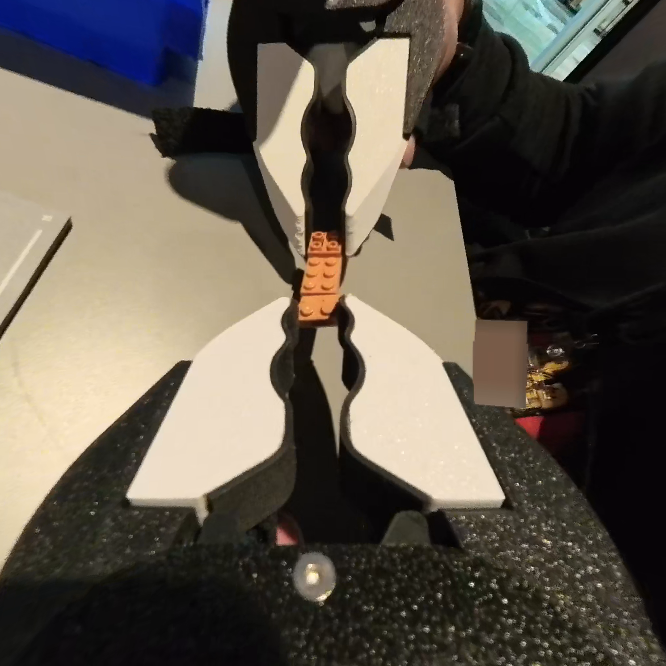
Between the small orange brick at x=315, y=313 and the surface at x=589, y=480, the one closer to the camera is the small orange brick at x=315, y=313.
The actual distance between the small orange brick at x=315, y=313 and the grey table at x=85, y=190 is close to 0.121 m.
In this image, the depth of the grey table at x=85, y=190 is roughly 0.157 m.
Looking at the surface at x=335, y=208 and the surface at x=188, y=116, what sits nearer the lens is the surface at x=188, y=116.
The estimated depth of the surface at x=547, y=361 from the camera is 0.268 m.
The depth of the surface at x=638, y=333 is 0.232 m.
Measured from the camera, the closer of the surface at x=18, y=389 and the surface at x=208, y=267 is the surface at x=18, y=389.
